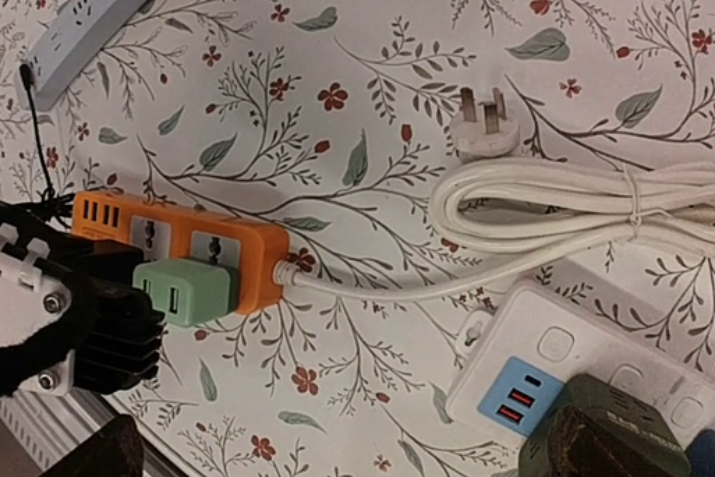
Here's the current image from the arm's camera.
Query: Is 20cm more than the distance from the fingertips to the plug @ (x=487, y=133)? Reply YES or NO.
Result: YES
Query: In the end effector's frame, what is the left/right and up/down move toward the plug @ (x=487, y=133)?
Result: right 0.067m; up 0.027m
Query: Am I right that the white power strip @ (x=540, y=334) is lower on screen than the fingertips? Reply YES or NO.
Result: NO
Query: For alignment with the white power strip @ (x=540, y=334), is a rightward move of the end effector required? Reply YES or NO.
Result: YES
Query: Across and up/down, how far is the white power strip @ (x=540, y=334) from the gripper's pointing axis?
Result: right 0.093m; down 0.055m
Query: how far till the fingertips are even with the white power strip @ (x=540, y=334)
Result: 0.095m
